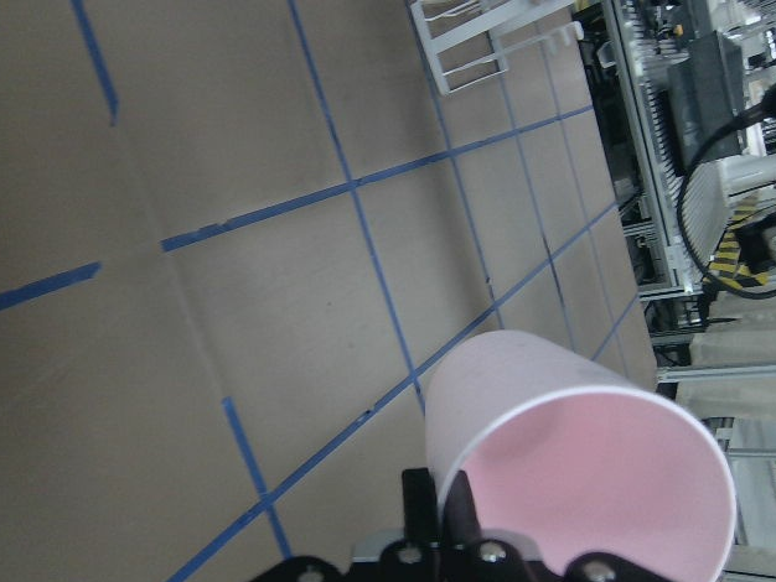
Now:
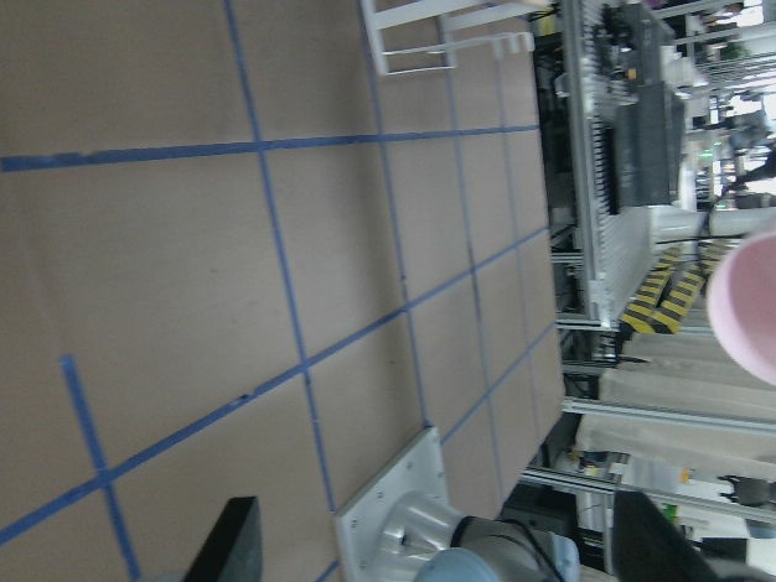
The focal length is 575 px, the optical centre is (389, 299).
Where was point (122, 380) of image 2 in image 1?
[273, 411]
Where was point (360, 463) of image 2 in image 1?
hidden
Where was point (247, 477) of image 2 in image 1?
[382, 482]
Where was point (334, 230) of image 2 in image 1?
[422, 248]
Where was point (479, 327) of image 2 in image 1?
[564, 313]
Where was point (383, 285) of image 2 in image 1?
[472, 289]
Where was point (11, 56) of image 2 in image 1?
[155, 155]
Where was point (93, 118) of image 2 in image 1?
[221, 192]
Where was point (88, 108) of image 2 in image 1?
[216, 184]
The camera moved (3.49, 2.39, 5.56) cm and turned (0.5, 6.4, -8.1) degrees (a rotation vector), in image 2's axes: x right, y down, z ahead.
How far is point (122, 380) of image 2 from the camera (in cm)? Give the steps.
In image 1: (273, 411)
Lens distortion: small
With the camera's turn undone = (273, 411) rotated by (-0.5, -6.4, 8.1) degrees = (189, 397)
Disparity in x = 189 - 122 = 67 px
Pixels from centre = 189 - 389 = -200 px
Depth = (focal length × move right - pixels from centre × move ahead) / disparity = (575 × 3.49 - (-200) × 5.56) / 67 = (2006.75 - (-1112)) / 67 = 3118.75 / 67 = 46.5 cm
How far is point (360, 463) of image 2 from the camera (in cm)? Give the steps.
In image 1: hidden, so can't triangulate
Estimated depth ≈ 74.8 cm
